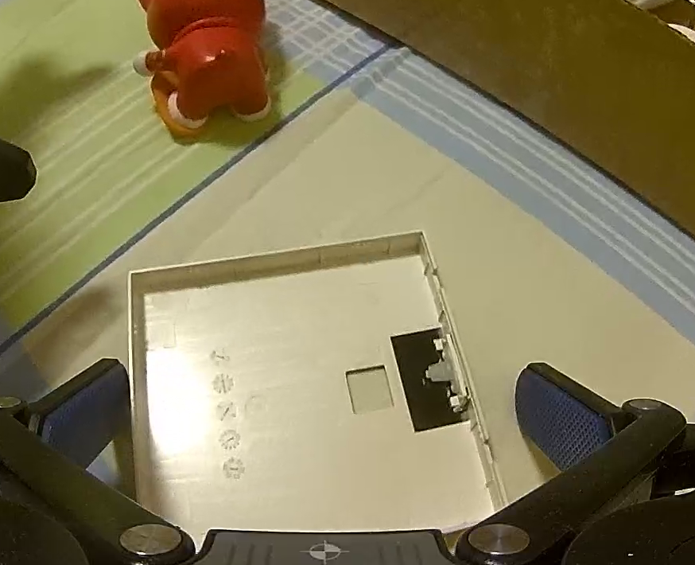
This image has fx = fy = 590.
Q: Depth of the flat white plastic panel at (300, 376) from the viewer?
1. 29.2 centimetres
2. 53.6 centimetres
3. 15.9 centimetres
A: 3
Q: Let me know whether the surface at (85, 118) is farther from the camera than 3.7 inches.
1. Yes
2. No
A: 1
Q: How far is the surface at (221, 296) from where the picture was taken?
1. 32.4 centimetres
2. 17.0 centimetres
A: 2
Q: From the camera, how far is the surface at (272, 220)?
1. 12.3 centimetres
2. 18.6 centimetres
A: 2
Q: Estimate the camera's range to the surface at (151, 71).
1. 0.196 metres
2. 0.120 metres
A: 1
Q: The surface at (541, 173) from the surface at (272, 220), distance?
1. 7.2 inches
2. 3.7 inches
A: 2
